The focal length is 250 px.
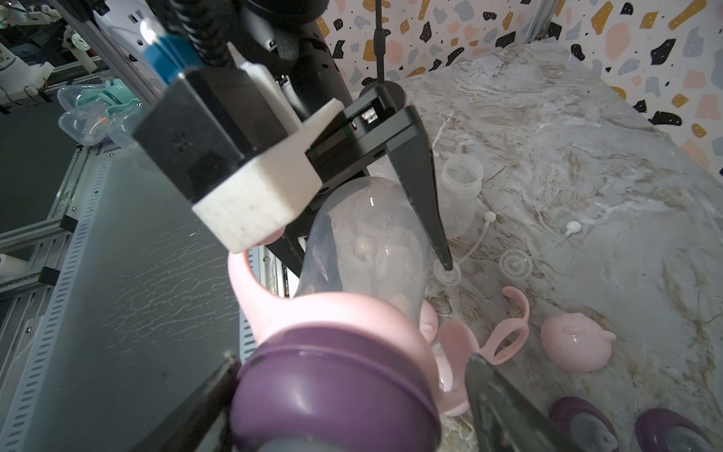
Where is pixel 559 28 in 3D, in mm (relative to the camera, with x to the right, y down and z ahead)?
(530, -478, 658)

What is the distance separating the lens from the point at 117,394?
392 millimetres

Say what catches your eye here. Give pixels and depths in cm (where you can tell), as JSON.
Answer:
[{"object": "bare clear bottle", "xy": [462, 196]}, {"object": "pink handle ring", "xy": [508, 333]}, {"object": "collar", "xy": [336, 391]}, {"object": "pink dome cap", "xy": [575, 344], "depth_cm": 31.6}, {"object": "pink two-handled ring", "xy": [351, 313]}]

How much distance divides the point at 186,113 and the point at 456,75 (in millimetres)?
723

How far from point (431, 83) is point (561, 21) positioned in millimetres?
369

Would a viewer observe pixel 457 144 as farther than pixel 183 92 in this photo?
Yes

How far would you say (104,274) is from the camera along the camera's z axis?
0.49 metres

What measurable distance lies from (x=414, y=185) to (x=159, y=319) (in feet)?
1.68

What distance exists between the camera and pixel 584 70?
0.60 metres

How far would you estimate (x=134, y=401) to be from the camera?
15.14 inches

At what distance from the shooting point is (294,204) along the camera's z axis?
0.09 meters

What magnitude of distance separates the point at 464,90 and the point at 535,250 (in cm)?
39.6

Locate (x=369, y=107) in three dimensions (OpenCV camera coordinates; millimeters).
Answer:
(7, -59, 136)

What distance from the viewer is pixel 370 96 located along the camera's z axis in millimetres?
136

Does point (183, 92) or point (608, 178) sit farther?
point (608, 178)

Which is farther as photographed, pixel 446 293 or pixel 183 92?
pixel 446 293

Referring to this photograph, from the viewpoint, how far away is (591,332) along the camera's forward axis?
31.3cm

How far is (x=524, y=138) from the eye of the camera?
527 millimetres
